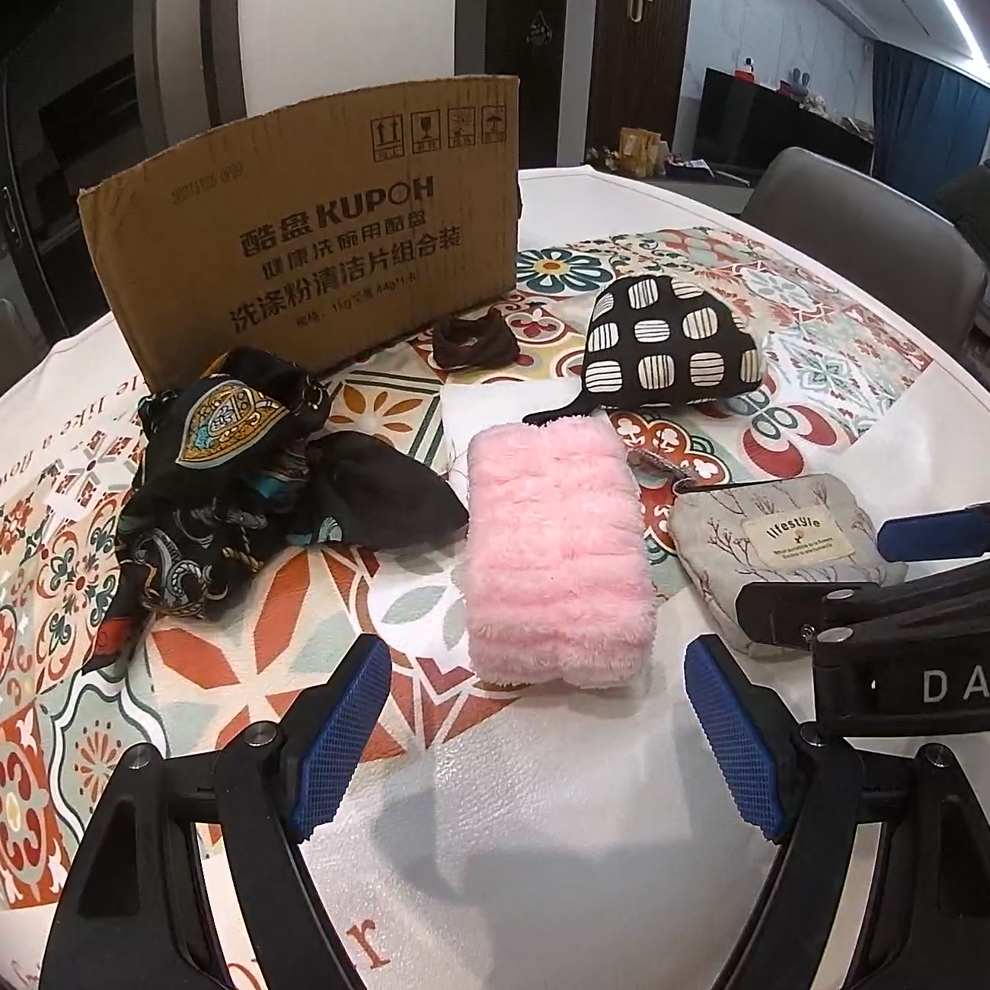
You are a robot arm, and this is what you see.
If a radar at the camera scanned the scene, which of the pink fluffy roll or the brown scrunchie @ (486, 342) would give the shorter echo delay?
The pink fluffy roll
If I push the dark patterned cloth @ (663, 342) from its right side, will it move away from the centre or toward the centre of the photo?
Toward the centre
